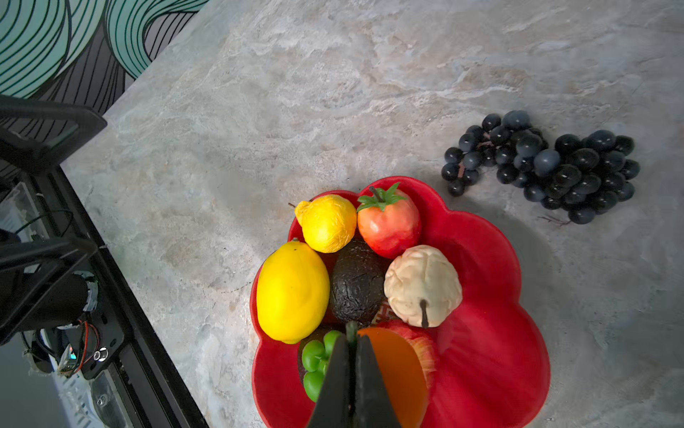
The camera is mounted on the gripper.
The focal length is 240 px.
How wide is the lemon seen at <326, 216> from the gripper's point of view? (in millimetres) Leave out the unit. 51
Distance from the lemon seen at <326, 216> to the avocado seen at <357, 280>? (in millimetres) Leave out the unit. 62
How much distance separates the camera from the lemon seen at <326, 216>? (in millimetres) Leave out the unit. 211
